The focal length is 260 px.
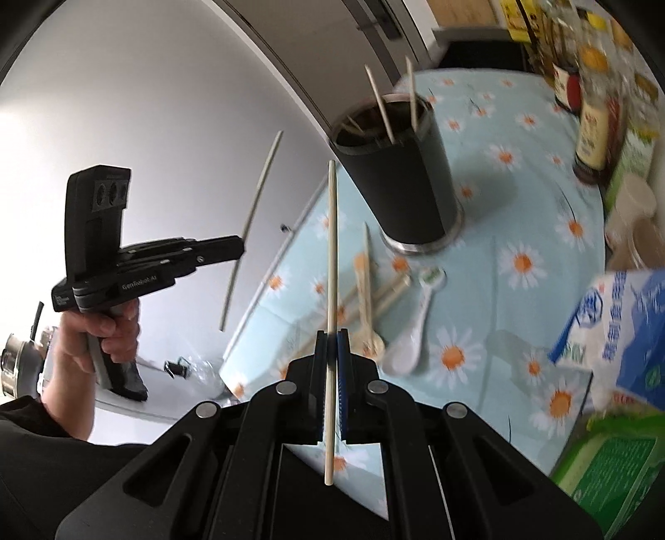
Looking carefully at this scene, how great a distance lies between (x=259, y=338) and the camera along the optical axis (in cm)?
37.7

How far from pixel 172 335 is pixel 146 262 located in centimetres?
141.4

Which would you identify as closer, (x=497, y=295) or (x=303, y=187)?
(x=497, y=295)

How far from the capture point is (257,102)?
1.262 meters

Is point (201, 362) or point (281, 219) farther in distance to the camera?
point (281, 219)

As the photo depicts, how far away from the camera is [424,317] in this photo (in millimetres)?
266

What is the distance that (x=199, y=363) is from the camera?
122.4cm

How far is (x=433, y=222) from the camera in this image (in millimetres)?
261

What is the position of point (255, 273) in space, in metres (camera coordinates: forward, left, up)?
(1.655, 0.496, 0.014)

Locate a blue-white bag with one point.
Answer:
(619,324)

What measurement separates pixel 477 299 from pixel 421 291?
0.067 m

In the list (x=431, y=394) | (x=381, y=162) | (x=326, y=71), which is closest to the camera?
(x=381, y=162)

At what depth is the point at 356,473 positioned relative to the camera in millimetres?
217

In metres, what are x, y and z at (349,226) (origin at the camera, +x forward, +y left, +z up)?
(0.386, -0.031, 0.075)

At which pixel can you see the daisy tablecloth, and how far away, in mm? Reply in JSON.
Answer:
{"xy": [520, 233], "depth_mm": 242}

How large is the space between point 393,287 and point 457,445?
25.5 centimetres

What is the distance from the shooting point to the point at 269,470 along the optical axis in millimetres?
47

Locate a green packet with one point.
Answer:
(611, 461)

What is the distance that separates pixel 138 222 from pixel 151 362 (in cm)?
80.7

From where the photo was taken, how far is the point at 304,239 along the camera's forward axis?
1.395 feet
